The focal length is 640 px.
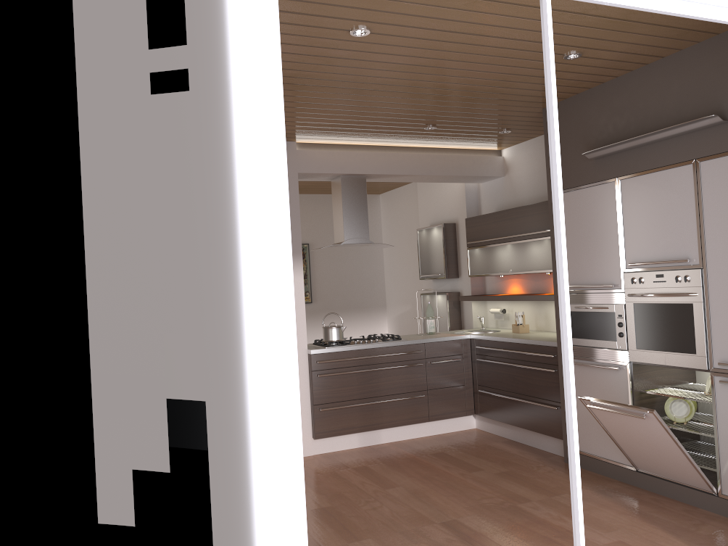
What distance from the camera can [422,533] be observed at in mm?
3660

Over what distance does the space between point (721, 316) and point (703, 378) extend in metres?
0.99

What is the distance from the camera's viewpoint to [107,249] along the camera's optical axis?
5.61ft

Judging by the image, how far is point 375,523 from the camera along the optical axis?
3846mm

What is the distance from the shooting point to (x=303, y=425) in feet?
18.0

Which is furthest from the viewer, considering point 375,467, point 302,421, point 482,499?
point 302,421

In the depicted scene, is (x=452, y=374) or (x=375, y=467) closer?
(x=375, y=467)

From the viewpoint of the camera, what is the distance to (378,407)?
5.67m

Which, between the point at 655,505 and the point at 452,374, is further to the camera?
the point at 452,374

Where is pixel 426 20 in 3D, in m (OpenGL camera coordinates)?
(0.31, 1.23, -3.14)

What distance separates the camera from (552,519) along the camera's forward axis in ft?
12.3

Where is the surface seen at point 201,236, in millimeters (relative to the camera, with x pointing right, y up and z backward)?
(-456, 104, -1809)

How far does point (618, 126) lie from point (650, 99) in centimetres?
29

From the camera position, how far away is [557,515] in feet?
12.5

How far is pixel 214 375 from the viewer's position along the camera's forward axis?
5.93ft

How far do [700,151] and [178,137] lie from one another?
3.11 meters

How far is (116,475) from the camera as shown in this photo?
5.57 feet

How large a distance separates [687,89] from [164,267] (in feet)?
10.9

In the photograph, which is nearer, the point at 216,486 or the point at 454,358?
the point at 216,486

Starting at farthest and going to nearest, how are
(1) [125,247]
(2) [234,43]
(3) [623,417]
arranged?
(3) [623,417], (2) [234,43], (1) [125,247]

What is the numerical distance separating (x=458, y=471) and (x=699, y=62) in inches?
124

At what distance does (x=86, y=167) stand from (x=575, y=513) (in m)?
2.01

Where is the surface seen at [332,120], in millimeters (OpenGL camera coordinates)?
(-241, 1167, -4904)
